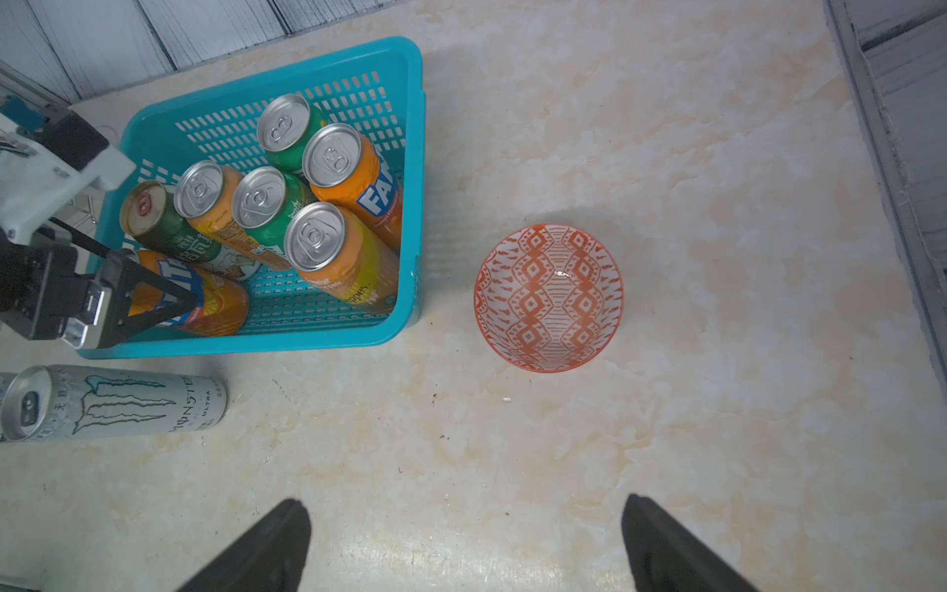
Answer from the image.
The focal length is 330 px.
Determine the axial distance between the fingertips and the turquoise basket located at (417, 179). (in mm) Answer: 207mm.
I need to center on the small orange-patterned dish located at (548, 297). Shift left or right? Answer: Right.
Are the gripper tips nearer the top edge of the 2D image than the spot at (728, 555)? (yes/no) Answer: Yes.
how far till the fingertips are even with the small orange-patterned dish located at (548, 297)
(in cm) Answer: 21.6cm.
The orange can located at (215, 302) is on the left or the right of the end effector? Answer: Left.
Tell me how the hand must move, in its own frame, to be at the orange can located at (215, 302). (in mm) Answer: Left: 266mm, then down: 57mm, then forward: 249mm.
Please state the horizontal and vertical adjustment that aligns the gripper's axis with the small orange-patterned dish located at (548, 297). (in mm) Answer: Right: 72mm, then down: 36mm.
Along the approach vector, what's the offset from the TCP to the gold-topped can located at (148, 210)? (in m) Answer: 0.249m.
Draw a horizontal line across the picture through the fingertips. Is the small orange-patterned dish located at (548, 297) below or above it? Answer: Above.
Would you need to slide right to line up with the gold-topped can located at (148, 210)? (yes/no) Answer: No.
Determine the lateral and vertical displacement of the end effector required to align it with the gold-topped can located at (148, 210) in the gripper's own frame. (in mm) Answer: Left: 298mm, then up: 31mm.
